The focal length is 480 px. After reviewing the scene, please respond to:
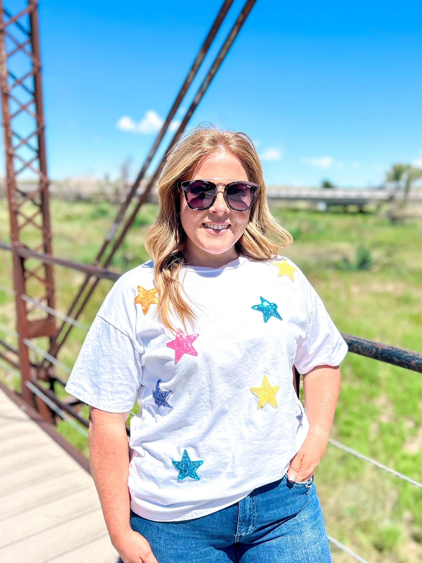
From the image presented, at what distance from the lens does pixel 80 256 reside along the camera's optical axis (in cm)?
1953

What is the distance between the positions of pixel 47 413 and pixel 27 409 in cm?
24

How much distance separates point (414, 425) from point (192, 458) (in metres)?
8.05

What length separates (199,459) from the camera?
1.07m

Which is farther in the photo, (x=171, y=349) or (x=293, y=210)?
(x=293, y=210)

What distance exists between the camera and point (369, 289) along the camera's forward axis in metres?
16.1

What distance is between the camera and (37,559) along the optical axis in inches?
78.8

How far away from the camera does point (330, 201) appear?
43.4 m

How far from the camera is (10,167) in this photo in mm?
4050

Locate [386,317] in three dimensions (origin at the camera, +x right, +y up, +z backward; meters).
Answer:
(4.73, -0.96, -12.93)

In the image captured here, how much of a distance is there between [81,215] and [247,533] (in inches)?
1257

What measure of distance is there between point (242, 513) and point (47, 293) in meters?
4.26

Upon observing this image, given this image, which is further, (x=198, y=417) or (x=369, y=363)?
(x=369, y=363)

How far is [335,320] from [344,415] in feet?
13.5

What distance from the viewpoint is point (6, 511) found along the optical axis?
2.30 metres

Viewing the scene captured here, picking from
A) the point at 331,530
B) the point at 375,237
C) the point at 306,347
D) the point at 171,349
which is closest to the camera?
the point at 171,349

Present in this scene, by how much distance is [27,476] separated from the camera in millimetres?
2590

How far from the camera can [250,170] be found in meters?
1.23

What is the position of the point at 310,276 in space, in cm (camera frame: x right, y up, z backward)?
(360, 17, -1743)

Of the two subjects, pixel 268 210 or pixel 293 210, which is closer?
pixel 268 210

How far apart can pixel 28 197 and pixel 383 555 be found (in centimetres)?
539

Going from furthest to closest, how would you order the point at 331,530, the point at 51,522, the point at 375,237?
the point at 375,237
the point at 331,530
the point at 51,522

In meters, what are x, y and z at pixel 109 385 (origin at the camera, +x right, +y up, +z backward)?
(-0.23, -0.23, -1.08)
